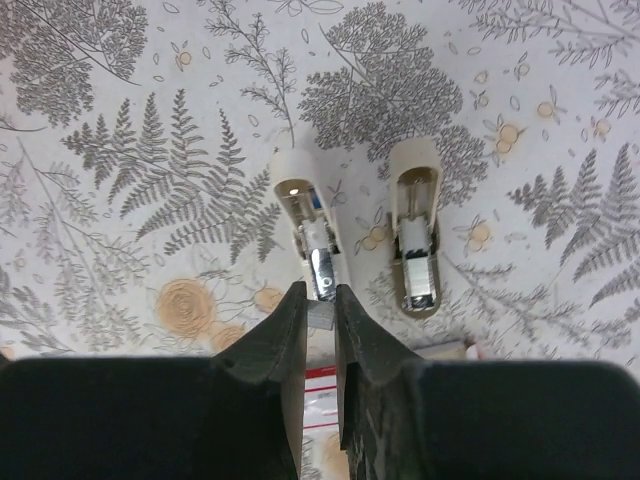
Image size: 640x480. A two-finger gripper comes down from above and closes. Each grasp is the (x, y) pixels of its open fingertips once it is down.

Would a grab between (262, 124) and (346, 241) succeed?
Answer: Yes

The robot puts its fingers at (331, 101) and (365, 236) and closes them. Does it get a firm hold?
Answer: No

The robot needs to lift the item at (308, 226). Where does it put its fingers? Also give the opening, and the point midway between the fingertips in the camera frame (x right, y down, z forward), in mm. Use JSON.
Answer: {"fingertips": [[308, 143], [314, 318]], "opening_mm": 90, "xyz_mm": [-6, -6, 201]}

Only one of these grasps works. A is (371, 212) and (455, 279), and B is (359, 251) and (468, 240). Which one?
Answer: B

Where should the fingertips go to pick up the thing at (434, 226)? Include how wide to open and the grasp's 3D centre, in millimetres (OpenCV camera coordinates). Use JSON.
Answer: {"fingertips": [[350, 208], [477, 181]], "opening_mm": 64, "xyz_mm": [45, -25, 196]}

